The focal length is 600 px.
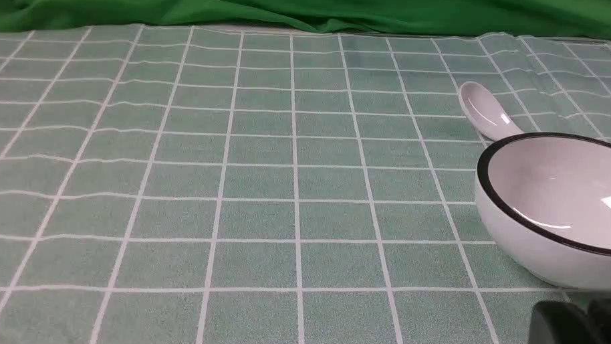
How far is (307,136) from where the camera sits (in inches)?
17.79

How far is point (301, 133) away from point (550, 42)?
33.2 cm

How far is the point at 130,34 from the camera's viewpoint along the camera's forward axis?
593mm

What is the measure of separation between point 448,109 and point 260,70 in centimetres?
16.8

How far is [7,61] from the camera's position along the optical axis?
20.88 inches

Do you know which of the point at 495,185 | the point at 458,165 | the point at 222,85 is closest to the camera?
the point at 495,185

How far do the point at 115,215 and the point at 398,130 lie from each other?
8.54 inches

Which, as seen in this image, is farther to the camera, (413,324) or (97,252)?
(97,252)

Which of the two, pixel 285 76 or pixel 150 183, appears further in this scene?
pixel 285 76

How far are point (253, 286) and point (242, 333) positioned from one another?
0.106 ft

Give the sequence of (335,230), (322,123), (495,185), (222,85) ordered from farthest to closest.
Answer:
(222,85) → (322,123) → (335,230) → (495,185)

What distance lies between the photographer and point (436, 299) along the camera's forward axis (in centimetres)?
31.9

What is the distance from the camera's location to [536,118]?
488 mm

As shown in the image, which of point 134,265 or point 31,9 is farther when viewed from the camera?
point 31,9

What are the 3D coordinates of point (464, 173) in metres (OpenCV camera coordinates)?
(0.113, 0.001, 0.421)

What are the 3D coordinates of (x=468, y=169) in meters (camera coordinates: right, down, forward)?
(0.116, -0.002, 0.424)

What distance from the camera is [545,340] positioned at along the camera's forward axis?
0.103m

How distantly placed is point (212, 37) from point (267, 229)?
29.3 centimetres

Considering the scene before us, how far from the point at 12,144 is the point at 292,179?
19.1cm

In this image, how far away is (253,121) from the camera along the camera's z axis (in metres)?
0.467

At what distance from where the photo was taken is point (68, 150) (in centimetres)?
42.1

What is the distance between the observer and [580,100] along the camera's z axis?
520 mm

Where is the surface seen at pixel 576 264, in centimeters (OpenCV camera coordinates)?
(12.8, 4.4, 27.8)
